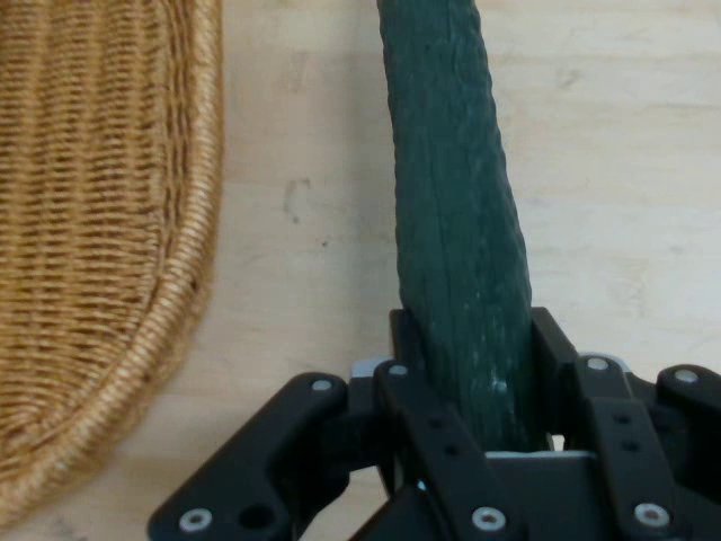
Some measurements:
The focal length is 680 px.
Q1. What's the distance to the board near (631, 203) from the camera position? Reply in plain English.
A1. Roughly 27.6 cm from the viewpoint.

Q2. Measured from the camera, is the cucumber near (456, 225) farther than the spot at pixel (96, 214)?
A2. no

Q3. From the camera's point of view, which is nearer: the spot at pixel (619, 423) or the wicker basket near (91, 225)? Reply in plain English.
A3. It's the spot at pixel (619, 423).

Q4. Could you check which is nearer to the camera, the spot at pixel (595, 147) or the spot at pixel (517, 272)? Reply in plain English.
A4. The spot at pixel (517, 272) is closest.

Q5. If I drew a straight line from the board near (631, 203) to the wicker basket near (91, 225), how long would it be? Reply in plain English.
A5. roughly 22.7 cm

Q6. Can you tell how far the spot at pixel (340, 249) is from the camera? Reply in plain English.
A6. Approximately 28.5 cm.

